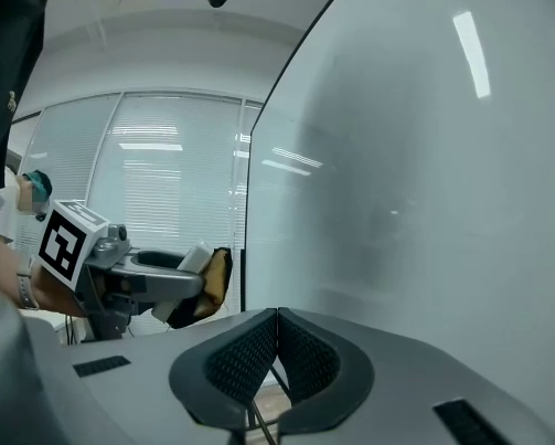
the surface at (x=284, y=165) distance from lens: 39 centimetres.
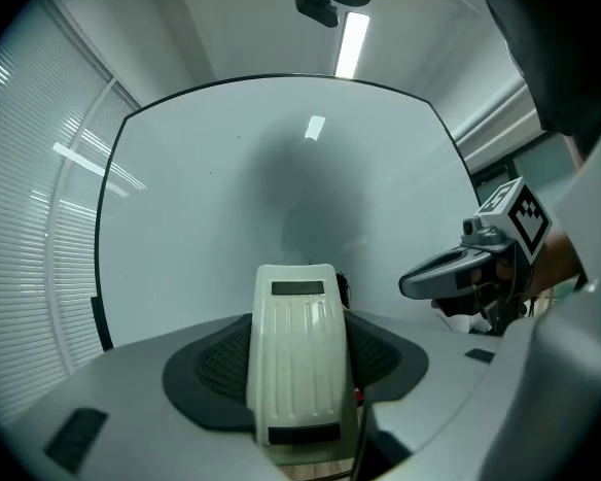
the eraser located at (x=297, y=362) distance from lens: 7 centimetres.
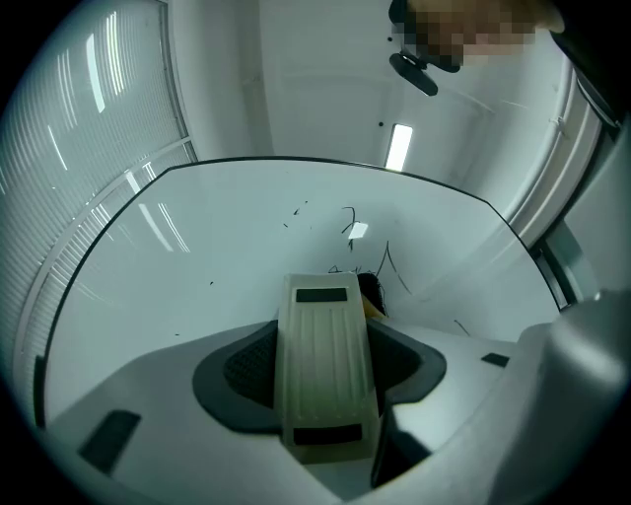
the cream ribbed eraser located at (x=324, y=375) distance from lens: 7 centimetres.
